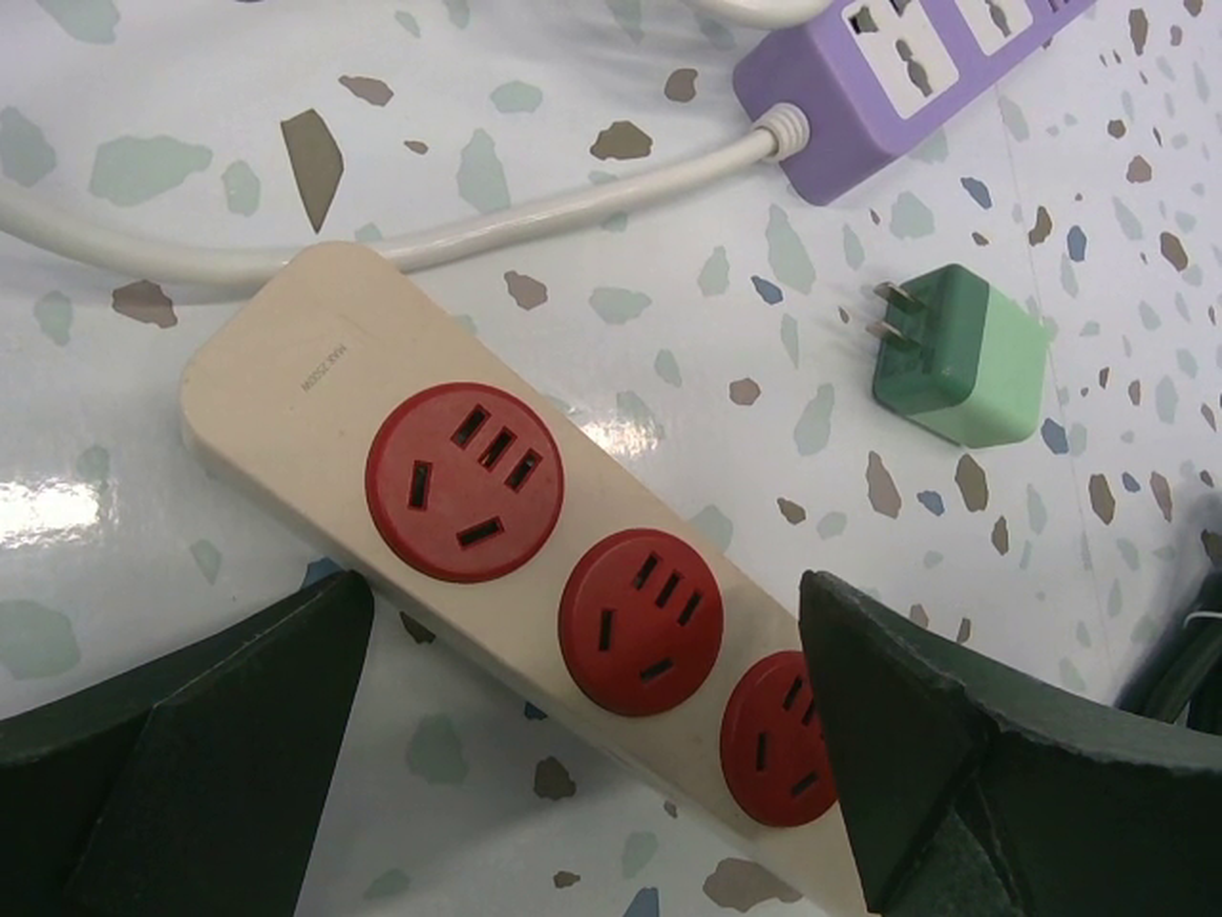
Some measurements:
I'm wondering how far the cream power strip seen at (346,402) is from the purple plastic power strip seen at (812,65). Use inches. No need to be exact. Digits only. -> 6
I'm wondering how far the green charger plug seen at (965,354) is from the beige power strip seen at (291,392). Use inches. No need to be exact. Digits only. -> 7
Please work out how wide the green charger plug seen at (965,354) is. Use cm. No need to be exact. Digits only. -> 5
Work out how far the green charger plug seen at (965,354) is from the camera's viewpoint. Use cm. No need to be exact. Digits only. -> 21
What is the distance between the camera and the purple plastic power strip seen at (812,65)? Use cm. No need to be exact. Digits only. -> 19
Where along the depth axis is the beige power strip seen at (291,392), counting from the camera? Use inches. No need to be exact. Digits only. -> 5
